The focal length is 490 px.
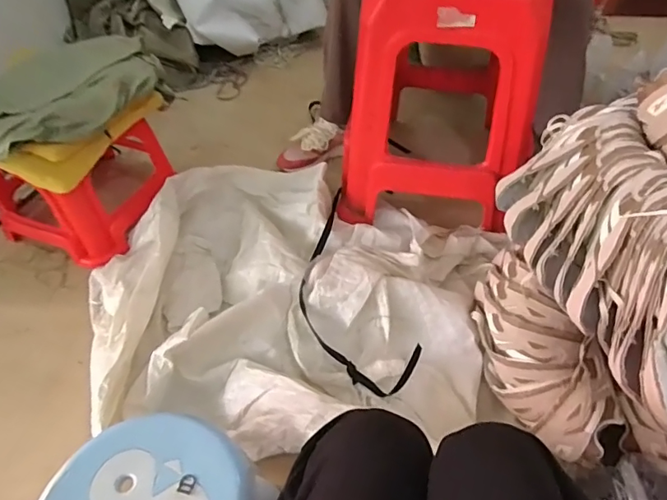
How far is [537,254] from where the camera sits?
2.313 feet

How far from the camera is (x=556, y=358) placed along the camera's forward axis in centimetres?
69.7

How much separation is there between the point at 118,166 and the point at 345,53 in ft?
2.168

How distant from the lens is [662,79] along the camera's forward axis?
664mm

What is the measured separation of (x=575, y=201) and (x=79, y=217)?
878mm

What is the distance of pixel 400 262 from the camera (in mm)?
909

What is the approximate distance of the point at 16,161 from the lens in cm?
83.0

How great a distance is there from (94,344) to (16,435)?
6.85 inches

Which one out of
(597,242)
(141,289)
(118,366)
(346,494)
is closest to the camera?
(346,494)

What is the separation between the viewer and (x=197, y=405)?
79.0 centimetres

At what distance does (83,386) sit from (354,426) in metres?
0.650

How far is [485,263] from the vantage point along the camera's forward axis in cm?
94.8

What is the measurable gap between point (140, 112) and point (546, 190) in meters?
0.756

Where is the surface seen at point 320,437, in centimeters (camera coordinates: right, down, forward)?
(-1.1, 17.2, 45.0)

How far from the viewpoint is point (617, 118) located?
701 mm

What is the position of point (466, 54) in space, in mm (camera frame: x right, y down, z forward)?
(372, -543, 1343)

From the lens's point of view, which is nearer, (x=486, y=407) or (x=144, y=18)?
(x=486, y=407)

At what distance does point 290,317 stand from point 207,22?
1020 millimetres

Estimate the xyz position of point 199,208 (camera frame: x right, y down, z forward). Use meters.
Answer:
(-0.278, -0.087, 1.046)

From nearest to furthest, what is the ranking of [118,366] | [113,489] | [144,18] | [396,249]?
1. [113,489]
2. [118,366]
3. [396,249]
4. [144,18]

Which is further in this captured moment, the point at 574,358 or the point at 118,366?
the point at 118,366

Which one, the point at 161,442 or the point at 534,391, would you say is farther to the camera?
the point at 534,391

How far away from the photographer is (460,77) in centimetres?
122.0
